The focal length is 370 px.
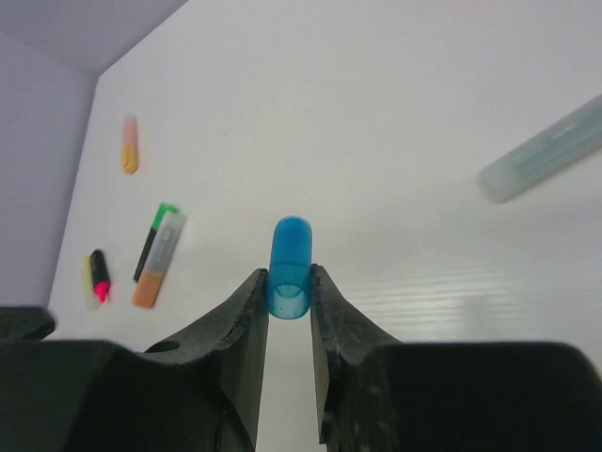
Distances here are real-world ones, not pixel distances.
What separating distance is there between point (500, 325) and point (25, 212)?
0.752 meters

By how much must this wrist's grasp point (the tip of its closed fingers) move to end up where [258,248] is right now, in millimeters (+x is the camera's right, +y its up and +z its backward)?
(-37, 1, -203)

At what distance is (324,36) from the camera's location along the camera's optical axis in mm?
375

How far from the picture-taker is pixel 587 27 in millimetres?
223

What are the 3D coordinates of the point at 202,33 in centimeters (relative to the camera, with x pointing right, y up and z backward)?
(-14.8, 28.8, -54.5)

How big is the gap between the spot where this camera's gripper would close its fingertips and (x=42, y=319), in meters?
0.102

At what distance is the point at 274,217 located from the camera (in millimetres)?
350

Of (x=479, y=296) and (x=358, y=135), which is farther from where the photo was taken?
(x=358, y=135)

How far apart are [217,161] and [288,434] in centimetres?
29.4

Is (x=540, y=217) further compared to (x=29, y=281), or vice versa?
(x=29, y=281)

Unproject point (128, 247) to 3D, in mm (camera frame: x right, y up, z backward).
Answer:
(-244, -26, -517)

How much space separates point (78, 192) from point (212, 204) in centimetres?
43.9

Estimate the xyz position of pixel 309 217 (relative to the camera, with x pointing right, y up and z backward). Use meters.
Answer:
(0.006, 0.010, -0.322)

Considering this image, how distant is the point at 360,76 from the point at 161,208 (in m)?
0.275

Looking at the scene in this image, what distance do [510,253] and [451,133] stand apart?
94mm

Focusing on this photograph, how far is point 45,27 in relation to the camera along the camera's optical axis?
2.149 ft

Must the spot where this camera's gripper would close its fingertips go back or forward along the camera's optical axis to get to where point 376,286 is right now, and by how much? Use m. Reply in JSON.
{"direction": "forward", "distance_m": 0.116}

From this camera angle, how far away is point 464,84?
0.867 ft

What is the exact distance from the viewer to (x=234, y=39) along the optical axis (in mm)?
483

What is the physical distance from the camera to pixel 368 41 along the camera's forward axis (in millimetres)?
334

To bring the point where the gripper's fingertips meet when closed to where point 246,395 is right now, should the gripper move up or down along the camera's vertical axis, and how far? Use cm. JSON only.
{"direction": "down", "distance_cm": 2.7}

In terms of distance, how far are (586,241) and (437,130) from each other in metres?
0.119

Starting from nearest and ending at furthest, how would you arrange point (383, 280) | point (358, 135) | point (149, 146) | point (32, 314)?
point (32, 314) → point (383, 280) → point (358, 135) → point (149, 146)

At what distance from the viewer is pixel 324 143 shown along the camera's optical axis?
0.335 metres

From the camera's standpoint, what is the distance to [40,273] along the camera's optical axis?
0.656m

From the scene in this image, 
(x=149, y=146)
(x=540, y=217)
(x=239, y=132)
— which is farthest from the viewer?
(x=149, y=146)
